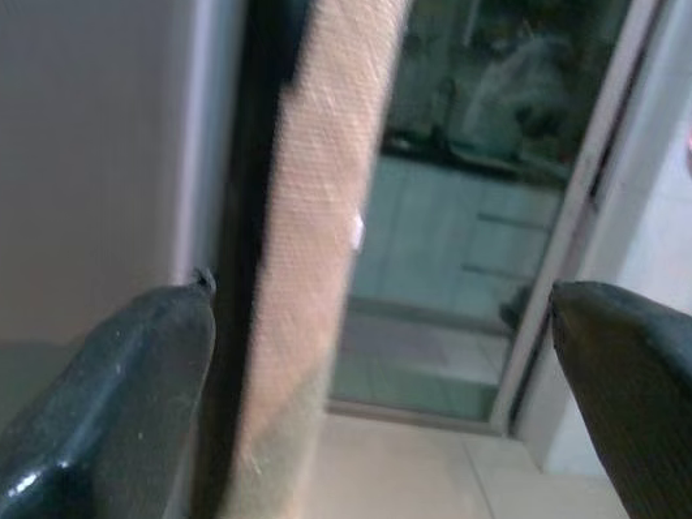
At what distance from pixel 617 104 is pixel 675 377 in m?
1.311

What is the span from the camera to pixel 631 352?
0.252 feet

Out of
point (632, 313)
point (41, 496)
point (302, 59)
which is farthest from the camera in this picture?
point (302, 59)

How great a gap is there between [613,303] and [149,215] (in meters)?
0.086

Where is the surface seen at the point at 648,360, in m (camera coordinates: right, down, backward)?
(0.041, 0.014, -0.073)

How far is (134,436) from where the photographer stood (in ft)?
0.223

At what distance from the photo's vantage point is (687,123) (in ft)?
3.580

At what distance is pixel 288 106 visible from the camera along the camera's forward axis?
0.354ft

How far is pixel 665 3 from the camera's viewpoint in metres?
1.120

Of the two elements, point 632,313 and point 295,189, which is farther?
point 295,189

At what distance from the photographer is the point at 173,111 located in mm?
102

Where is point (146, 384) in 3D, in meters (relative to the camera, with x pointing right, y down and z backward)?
(-0.027, 0.017, -0.071)

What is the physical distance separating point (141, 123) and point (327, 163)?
3.8 cm

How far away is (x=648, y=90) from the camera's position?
116.1 cm

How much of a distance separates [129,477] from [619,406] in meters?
0.069

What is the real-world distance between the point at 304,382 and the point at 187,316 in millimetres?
61

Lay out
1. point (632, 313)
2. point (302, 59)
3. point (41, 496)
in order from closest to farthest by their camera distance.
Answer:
point (41, 496) < point (632, 313) < point (302, 59)

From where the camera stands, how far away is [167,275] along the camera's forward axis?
11.1 cm

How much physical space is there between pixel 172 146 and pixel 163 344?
0.044 meters

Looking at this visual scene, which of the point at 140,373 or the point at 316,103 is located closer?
the point at 140,373

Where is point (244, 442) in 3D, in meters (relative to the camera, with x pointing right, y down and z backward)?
(-0.027, 0.049, -0.142)

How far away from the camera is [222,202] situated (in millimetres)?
115

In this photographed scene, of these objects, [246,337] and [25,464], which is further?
[246,337]
